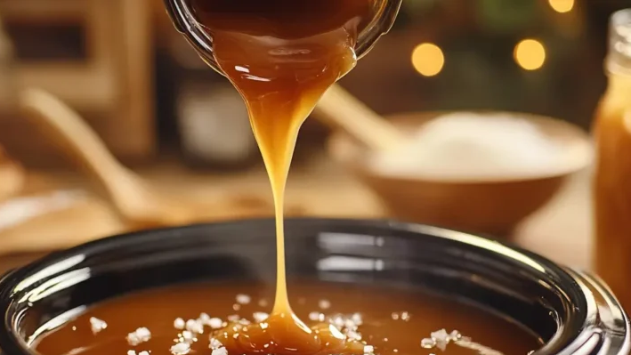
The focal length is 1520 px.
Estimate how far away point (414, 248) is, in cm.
62.5
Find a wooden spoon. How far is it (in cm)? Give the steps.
Position in the image: (132, 184)
Edge pixels: (20, 102), (304, 213)
Span in pixels = sqrt((304 - 20)^2 + (213 - 102)^2) = 305 px
Actual span: about 16.9 cm
Distance = focal length * actual span / span in pixels = 1520 * 16.9 / 305 = 84.2 cm
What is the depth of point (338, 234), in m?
0.64
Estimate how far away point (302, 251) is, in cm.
64.0
